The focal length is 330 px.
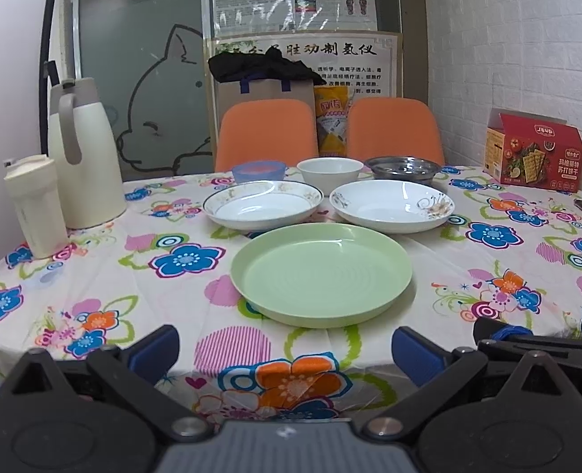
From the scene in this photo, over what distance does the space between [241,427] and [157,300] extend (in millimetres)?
297

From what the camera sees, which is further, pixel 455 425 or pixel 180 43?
pixel 180 43

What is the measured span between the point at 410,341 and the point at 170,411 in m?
0.09

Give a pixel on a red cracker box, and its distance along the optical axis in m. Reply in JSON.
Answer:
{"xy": [532, 151], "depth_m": 0.588}

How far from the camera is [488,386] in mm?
78

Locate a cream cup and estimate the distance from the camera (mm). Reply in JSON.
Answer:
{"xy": [36, 205], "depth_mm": 387}

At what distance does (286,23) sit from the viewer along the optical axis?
141.8 centimetres

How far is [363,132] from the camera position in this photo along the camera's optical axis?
1172 mm

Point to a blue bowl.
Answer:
[259,170]

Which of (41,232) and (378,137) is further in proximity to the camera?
(378,137)

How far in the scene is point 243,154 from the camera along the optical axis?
118.9cm

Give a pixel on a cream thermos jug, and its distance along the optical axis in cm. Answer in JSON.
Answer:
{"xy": [84, 154], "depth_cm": 47.5}

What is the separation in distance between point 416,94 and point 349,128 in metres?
0.67

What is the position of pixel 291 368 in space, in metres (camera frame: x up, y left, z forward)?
(-0.099, 0.000, 0.238)

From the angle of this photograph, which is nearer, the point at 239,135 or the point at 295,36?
the point at 239,135

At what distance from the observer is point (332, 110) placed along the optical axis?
1506 mm

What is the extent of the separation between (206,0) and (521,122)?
153.6cm

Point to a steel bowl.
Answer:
(404, 167)

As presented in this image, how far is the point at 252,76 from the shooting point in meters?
1.36

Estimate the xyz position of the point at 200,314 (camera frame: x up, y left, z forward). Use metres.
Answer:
(-0.073, 0.086, 0.302)

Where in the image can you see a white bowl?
(329, 171)

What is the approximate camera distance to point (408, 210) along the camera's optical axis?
0.51 metres

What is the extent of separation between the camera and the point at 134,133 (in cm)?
168.4
